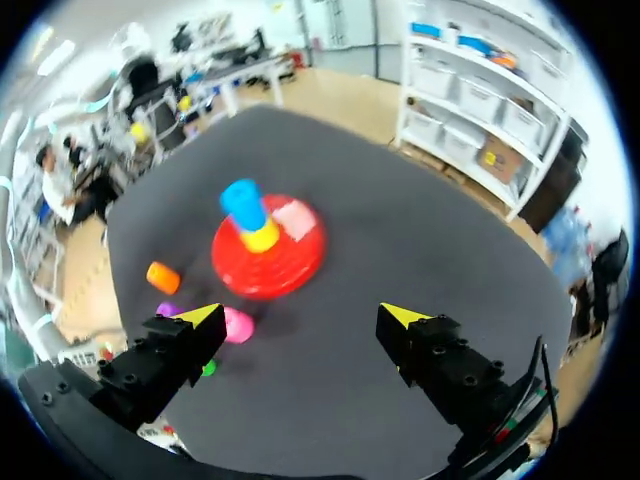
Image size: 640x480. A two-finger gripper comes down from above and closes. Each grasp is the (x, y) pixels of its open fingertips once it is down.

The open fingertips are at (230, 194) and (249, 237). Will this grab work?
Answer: Yes

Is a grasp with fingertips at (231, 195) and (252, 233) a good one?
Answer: Yes

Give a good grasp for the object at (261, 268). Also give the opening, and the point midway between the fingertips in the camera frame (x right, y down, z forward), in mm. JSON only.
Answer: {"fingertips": [[215, 226], [275, 188]], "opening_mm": 88, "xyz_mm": [-77, -32, 251]}

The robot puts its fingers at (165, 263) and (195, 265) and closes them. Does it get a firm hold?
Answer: No

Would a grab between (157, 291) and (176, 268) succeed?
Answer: Yes

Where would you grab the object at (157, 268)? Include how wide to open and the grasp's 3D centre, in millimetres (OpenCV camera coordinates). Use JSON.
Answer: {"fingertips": [[158, 293], [173, 265]], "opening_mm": 56, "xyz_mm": [-234, 75, 285]}

